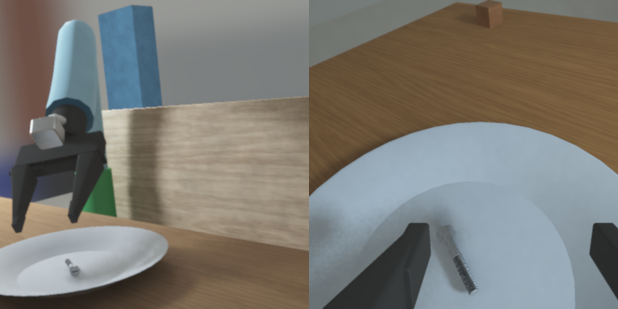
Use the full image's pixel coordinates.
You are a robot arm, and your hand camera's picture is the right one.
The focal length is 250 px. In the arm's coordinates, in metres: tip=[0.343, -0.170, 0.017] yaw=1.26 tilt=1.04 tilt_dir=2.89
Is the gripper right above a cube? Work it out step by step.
Cube: pixel (489, 13)
Going straight down, the gripper lands at: (512, 284)
Gap right in the picture ≈ -0.003 m
Gap up in the picture ≈ 0.386 m
Picture right, in the arm's axes = (cos(yaw), sin(yaw)) = (cos(1.26), sin(1.26)) = (0.306, 0.952)
Picture up, in the arm's axes = (-sin(yaw), cos(yaw)) = (-0.952, 0.306)
Move = gap right × picture right + gap up × picture up = -0.003 × (0.306, 0.952) + 0.386 × (-0.952, 0.306) = (-0.368, 0.115) m
New position = tip + move = (0.343, -0.170) + (-0.368, 0.115) = (-0.025, -0.055) m
Length of the move = √((-0.368)² + 0.115²) = 0.386 m
Lined up (within 0.02 m)? 0.386 ≥ 0.02, so no
